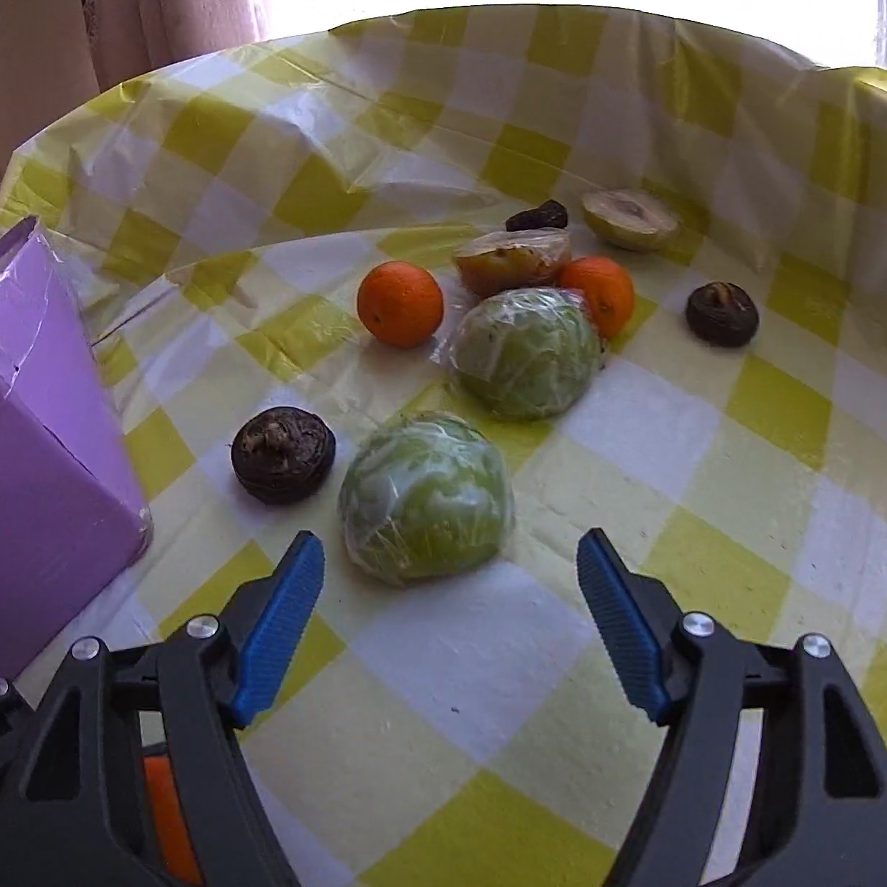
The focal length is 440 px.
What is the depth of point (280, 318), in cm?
23.8
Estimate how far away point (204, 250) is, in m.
0.292
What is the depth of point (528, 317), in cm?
16.6
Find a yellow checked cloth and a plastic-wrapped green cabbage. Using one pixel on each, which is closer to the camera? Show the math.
Yellow checked cloth: pixel (830, 477), depth ~ 14.5 cm
Plastic-wrapped green cabbage: pixel (427, 497), depth ~ 12.4 cm
Compare the depths: 12.4 < 14.5
Closer to the camera: plastic-wrapped green cabbage
